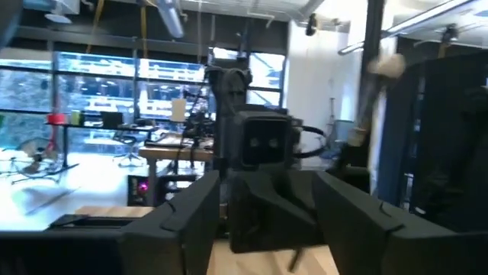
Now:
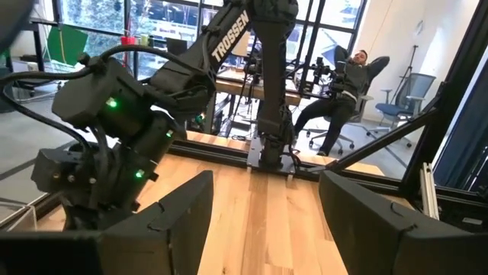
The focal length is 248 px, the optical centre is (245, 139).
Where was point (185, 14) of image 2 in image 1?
[121, 88]
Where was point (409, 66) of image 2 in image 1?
[332, 114]
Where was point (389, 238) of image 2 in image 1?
on the gripper
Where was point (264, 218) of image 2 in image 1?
out of view
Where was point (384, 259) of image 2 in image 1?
on the gripper
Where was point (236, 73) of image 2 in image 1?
[177, 139]
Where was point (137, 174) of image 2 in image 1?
moved
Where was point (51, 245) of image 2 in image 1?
on the gripper
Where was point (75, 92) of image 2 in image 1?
moved
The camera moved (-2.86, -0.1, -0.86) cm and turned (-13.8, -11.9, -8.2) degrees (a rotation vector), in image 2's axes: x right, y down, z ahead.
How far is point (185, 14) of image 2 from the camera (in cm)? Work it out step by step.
Match in image 1: (121, 88)
Lens distortion: small
Without the rotation = (121, 88) rotated by (13.8, 11.9, 8.2) degrees = (185, 14)
Disparity in x = 185 - 185 = 0 px, too small to triangulate
Depth by eye ≈ 377.8 cm
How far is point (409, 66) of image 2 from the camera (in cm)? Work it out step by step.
Match in image 1: (332, 114)
Lens distortion: small
Without the rotation = (332, 114) rotated by (13.8, 11.9, 8.2) degrees = (410, 64)
Disparity in y = 64 - 66 = -2 px, too small to triangulate
Depth by eye ≈ 349.5 cm
